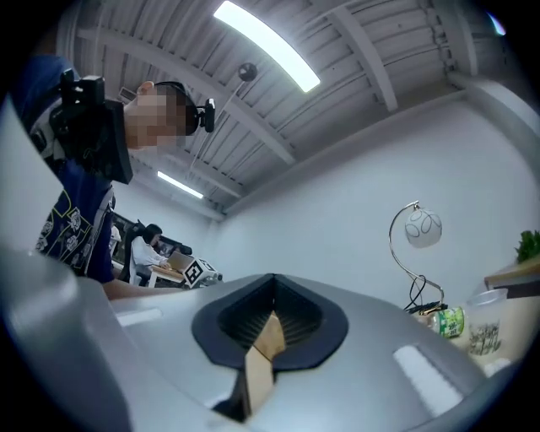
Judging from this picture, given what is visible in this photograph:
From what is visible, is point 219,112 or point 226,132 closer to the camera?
point 219,112

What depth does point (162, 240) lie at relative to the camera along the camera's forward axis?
274.8 centimetres

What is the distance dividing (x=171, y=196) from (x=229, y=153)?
7.737 ft

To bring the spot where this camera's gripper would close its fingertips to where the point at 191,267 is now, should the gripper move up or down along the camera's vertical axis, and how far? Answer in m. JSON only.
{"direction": "down", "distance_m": 0.104}

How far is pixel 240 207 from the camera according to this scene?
10.589 feet

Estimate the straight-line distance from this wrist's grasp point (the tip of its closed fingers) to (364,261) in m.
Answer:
1.29

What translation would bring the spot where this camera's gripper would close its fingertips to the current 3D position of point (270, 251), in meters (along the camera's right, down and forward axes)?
(-0.016, 0.503, 1.704)

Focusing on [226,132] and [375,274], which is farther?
[226,132]

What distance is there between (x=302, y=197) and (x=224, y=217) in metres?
2.84

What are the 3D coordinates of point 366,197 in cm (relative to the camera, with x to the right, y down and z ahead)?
(102.2, -17.4, 118.1)

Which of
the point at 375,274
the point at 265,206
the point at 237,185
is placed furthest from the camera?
the point at 237,185

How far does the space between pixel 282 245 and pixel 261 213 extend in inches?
34.65

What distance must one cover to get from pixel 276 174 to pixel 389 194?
1.84 metres

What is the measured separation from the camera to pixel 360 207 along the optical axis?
46.94 inches

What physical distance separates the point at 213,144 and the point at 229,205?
1.86 meters

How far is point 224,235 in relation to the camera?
3.22 m

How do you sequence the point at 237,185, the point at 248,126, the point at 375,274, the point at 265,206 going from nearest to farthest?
the point at 375,274
the point at 248,126
the point at 265,206
the point at 237,185

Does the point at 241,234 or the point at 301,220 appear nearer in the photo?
the point at 301,220

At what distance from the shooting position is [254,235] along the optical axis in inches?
88.76

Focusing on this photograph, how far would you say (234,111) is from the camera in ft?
4.75

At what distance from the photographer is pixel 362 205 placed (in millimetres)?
1187

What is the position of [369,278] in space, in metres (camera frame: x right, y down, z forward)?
(0.857, 0.581, 0.884)

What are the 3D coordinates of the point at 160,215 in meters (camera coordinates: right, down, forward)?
(-3.247, 0.072, 3.006)

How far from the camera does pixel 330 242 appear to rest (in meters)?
1.27

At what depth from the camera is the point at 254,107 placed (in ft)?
5.17

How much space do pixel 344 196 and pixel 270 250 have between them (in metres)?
1.24

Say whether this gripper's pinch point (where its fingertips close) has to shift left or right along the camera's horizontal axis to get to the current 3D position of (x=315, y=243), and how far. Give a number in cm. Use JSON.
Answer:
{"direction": "right", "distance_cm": 50.9}
